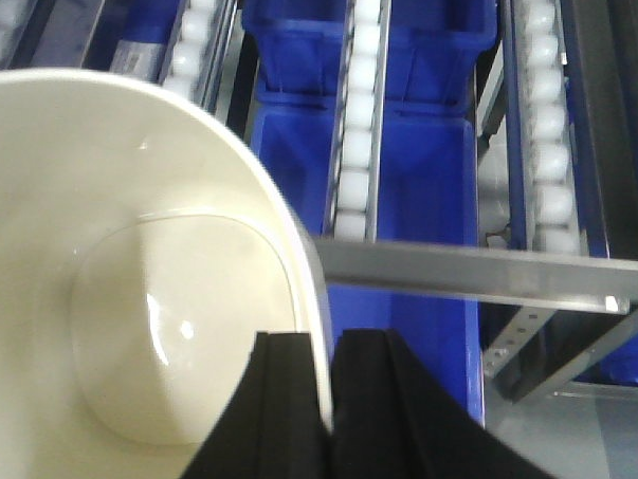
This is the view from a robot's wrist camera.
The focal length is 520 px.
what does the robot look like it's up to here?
it seems to be handling a rounded cream-white object in front of a rack, though the exact goal isn't clear.
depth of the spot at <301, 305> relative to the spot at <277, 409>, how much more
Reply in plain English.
Estimated 3.7 cm.
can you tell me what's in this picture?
a big cream-white rounded object fills the left side, with a dark gripper part at the bottom and a metal rack with roller rails and blue bins behind it.
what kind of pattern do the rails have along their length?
they have a row of small whitish rollers lined up one after another.
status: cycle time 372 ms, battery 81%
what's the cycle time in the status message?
the cycle time is 372 ms.
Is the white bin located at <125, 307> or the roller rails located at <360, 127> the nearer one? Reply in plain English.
the white bin
